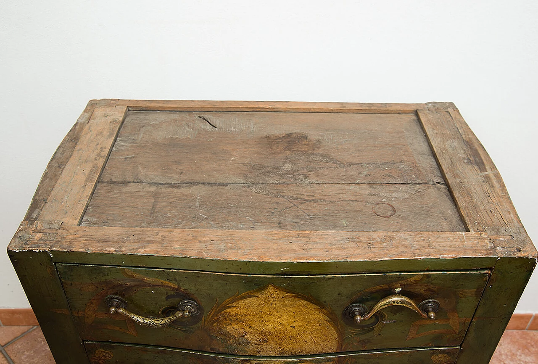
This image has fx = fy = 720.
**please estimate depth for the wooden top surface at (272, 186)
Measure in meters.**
It's 1.219 m away.

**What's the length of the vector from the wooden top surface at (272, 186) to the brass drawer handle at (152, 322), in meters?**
They're about 0.301 m apart.

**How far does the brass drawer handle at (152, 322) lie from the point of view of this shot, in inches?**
It's roughly 43.7 in from the lens.

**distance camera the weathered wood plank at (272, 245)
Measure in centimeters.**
109.4 cm from the camera.

